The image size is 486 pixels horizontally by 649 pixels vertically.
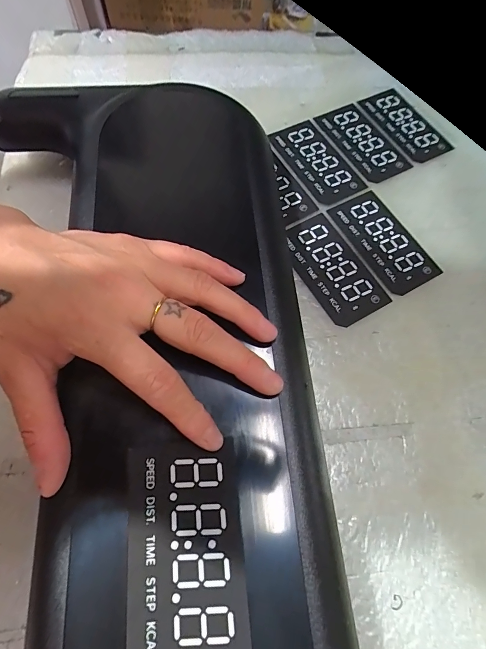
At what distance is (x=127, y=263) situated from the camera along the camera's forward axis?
0.556ft

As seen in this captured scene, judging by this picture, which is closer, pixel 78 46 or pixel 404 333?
pixel 404 333

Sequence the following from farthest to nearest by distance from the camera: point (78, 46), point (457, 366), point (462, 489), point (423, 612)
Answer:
point (78, 46), point (457, 366), point (462, 489), point (423, 612)

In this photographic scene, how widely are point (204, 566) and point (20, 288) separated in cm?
14.5

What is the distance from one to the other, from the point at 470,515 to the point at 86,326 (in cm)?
23.8

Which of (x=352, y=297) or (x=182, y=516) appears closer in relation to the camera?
(x=182, y=516)

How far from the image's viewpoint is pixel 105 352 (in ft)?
0.488

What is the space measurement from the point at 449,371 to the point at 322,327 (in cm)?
9.3

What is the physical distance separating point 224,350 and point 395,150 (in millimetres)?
281

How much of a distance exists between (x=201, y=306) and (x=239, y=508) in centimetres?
9.5

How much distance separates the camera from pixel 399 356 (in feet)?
0.817

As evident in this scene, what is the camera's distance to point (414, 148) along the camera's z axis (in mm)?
338

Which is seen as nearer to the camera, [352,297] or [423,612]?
[423,612]

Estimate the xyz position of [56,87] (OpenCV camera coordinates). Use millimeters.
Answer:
(-145, -184, 274)

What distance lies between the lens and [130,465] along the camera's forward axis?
0.542 feet

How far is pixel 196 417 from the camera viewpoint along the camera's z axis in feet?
0.521

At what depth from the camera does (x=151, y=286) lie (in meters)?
0.169

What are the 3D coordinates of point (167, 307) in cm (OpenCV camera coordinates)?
(-3.5, -0.8, 16.3)

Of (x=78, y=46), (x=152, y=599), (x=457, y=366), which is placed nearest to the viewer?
(x=152, y=599)

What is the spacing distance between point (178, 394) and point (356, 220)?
0.721 ft

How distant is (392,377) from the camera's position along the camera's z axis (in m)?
0.243

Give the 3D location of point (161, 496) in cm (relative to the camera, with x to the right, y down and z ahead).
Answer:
(-3.7, 7.8, 16.1)

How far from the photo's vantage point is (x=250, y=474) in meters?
0.165
